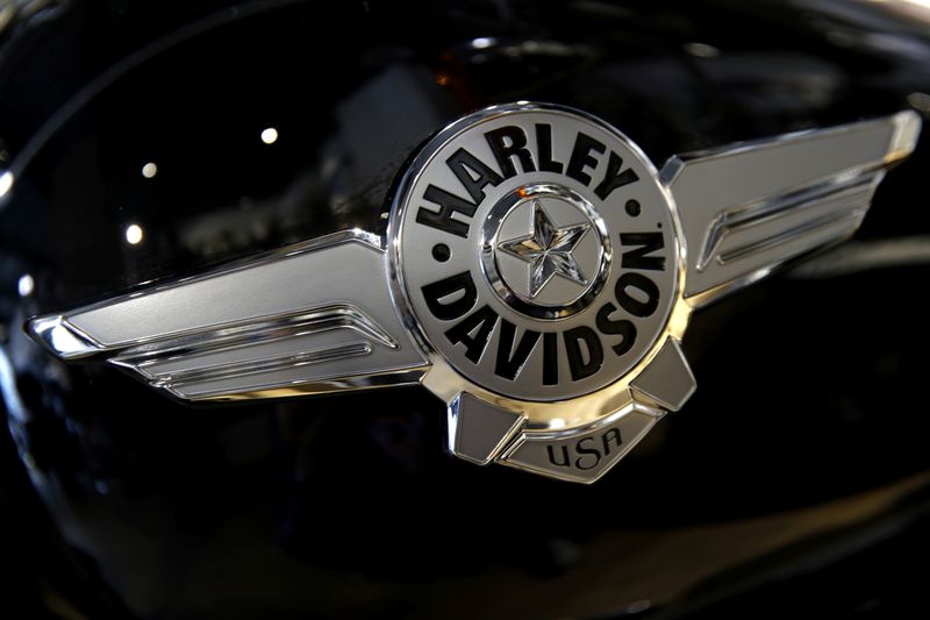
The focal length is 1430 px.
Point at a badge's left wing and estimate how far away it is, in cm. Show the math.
Location: (255, 325)
Edge pixels: (38, 339), (398, 318)
Span in pixels = sqrt((398 - 38)^2 + (339 - 318)^2) = 361 px
True span ≈ 8.9 cm
Distance = focal length * true span / span in pixels = 1430 * 8.9 / 361 = 35.3 cm
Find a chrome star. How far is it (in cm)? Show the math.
Location: (548, 250)
Edge pixels: (533, 201), (581, 284)
Span in pixels = sqrt((581 - 533)^2 + (284 - 201)^2) = 96 px
True span ≈ 2.4 cm
Distance = focal length * true span / span in pixels = 1430 * 2.4 / 96 = 35.8 cm
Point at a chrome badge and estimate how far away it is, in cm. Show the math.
Location: (510, 284)
Edge pixels: (57, 354), (908, 151)
Span in pixels = sqrt((908 - 57)^2 + (354 - 151)^2) = 875 px
True span ≈ 22.3 cm
Distance = focal length * true span / span in pixels = 1430 * 22.3 / 875 = 36.4 cm
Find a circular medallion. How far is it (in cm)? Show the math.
Location: (535, 253)
Edge pixels: (456, 122), (614, 380)
Span in pixels = sqrt((614 - 456)^2 + (380 - 122)^2) = 303 px
True span ≈ 7.7 cm
Distance = focal length * true span / span in pixels = 1430 * 7.7 / 303 = 36.3 cm
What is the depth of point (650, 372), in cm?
38.4
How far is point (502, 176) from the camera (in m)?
0.360
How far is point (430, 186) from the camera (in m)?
0.357
